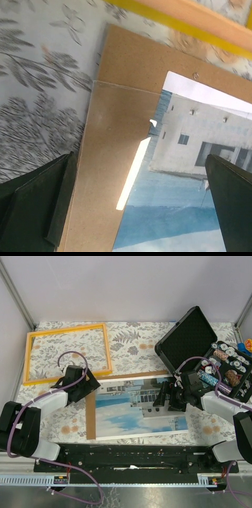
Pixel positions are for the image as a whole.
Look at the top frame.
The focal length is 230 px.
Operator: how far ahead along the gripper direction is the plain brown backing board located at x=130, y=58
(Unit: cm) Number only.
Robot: 5.4
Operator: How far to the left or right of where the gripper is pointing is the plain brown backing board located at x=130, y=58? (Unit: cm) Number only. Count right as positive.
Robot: -0.7
